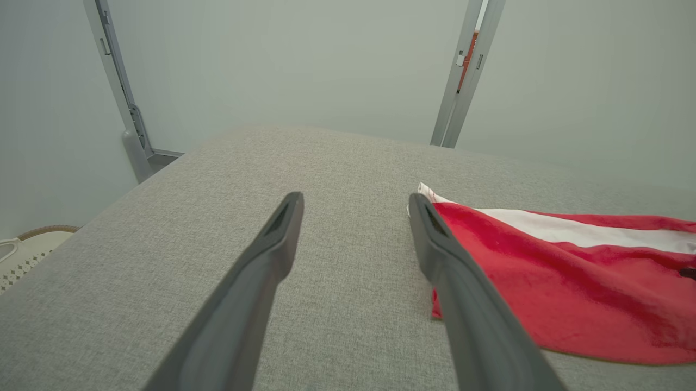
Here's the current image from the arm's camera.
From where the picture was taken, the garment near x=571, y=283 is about 20.8 centimeters away.
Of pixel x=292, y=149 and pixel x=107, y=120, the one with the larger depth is pixel x=107, y=120.
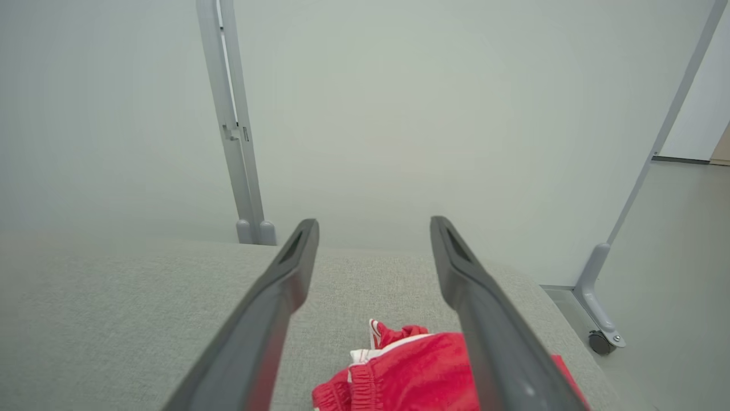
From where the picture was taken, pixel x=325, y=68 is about 61.0 centimeters away.
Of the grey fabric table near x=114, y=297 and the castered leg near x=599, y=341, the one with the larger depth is the castered leg.
